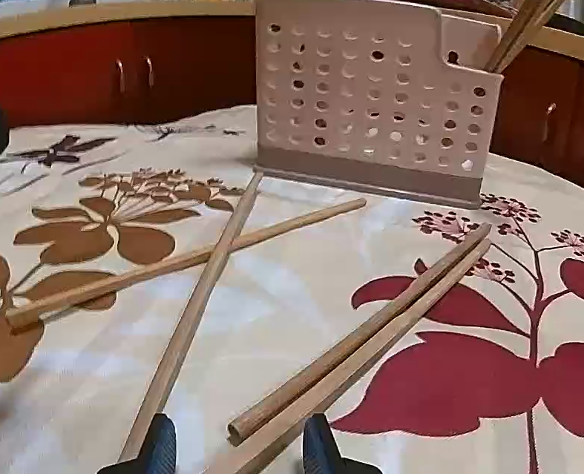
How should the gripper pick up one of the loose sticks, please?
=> Grip it gently around the middle, across its length.
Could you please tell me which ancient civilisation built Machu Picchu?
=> The Inca.
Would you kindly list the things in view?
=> Wooden chopsticks, a perforated holder, a floral tablecloth, red cabinets, gripper fingers.
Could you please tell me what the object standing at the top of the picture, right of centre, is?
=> It is a pale pink plastic holder with rows of round holes.
Of the pink perforated utensil holder at (x=370, y=96) and pixel (x=51, y=66), which one is farther from the camera?
=> It's pixel (x=51, y=66).
